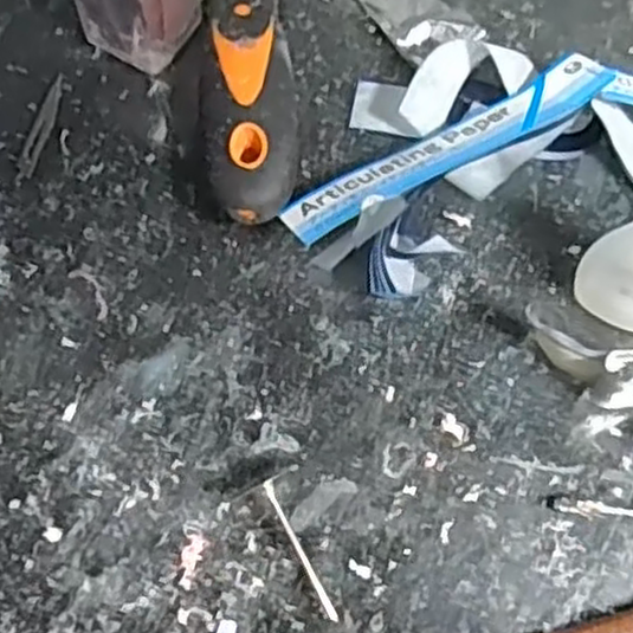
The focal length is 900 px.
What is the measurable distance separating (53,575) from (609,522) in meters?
0.17

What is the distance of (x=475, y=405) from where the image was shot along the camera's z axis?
28.6 cm

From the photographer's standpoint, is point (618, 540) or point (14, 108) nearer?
point (618, 540)

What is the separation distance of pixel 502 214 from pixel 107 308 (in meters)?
0.14

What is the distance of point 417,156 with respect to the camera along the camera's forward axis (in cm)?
29.9

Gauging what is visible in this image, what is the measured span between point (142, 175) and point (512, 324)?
0.14 metres

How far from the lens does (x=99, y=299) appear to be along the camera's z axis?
297 mm

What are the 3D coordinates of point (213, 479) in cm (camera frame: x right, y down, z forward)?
(-3.2, 5.0, 27.6)

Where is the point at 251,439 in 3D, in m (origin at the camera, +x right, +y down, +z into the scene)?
(-0.020, 0.039, 0.281)

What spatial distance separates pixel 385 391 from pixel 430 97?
10.4cm

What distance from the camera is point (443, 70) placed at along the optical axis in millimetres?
315

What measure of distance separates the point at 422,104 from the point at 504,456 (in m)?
0.12

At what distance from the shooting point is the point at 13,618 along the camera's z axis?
26.1cm

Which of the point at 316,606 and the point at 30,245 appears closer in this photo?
the point at 316,606

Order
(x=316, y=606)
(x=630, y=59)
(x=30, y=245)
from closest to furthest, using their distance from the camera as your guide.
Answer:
(x=316, y=606)
(x=30, y=245)
(x=630, y=59)

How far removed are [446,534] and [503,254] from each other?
9.5cm

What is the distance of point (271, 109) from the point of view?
29.5 centimetres

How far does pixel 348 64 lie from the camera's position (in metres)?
0.33

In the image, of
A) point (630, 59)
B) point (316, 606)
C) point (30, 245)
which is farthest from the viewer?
point (630, 59)

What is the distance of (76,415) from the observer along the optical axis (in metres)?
0.28

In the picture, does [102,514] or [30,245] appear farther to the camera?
[30,245]

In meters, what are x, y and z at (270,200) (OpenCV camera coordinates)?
(-0.015, -0.037, 0.289)

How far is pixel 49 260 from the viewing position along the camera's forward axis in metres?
0.30
